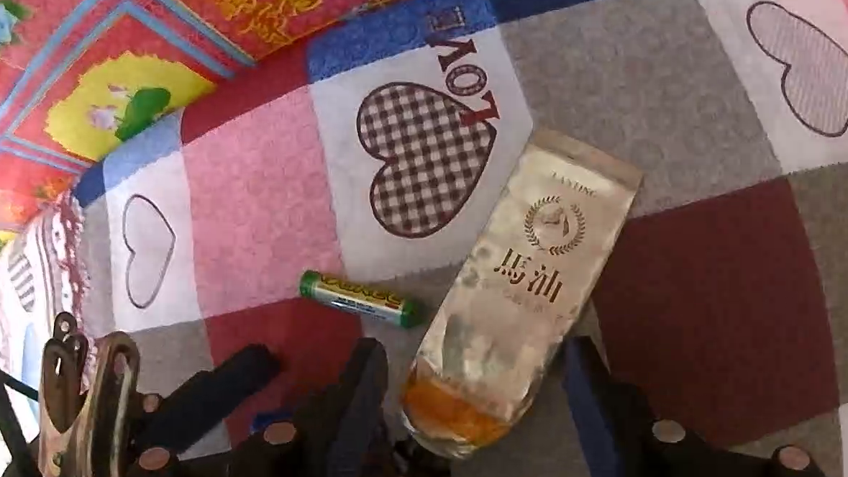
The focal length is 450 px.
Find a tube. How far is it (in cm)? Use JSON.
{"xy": [526, 283], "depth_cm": 12.5}
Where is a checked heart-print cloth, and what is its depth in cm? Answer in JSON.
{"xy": [691, 96], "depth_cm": 13.0}
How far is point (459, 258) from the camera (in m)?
0.140
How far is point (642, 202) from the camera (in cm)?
12.9
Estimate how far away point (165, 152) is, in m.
0.178
